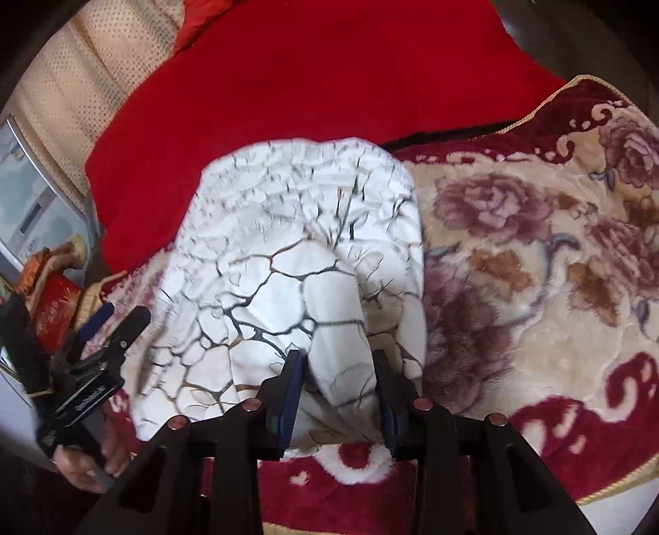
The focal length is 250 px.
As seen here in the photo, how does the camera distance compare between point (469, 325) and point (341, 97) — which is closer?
point (469, 325)

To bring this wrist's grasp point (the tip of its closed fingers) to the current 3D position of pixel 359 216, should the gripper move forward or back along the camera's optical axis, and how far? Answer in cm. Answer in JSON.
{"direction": "forward", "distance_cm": 4.4}

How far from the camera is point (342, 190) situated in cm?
19.3

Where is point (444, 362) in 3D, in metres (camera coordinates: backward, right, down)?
(-0.140, 0.068, 0.045)

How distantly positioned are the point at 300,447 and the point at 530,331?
15.4 cm

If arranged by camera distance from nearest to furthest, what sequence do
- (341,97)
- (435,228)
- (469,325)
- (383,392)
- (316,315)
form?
(383,392) < (316,315) < (469,325) < (435,228) < (341,97)

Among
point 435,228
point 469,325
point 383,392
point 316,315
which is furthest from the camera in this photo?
point 435,228

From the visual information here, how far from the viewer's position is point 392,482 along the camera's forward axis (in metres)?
0.118

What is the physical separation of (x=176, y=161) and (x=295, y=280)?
0.562 m

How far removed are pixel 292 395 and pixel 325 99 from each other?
1.442 feet

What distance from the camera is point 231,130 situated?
400 millimetres

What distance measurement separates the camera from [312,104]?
348mm

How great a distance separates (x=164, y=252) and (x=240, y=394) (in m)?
0.481

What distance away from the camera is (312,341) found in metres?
0.111

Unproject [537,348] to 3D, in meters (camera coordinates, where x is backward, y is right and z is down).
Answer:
(-0.119, 0.129, 0.038)

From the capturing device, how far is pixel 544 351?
0.379ft

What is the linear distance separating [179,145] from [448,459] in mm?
665

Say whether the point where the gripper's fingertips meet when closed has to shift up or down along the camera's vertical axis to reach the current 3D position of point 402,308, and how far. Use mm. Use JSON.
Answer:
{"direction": "up", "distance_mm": 27}

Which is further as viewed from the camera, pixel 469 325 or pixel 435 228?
pixel 435 228

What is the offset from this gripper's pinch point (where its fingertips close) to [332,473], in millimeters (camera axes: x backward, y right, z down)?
(-6, -3, 86)

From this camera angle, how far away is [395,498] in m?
0.112

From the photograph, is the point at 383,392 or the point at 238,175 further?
the point at 238,175

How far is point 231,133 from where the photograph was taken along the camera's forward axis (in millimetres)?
402

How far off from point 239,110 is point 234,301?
0.457 metres

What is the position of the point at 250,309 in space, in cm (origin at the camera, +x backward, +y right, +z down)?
(-12.6, -4.4, 1.0)

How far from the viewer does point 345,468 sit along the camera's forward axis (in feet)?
0.440

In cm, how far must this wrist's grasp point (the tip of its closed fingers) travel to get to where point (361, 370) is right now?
2.8
